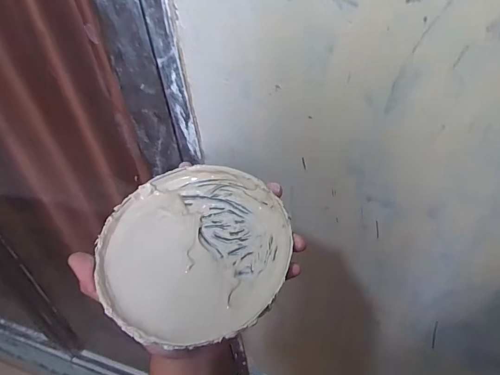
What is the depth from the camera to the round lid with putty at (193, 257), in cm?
28.6
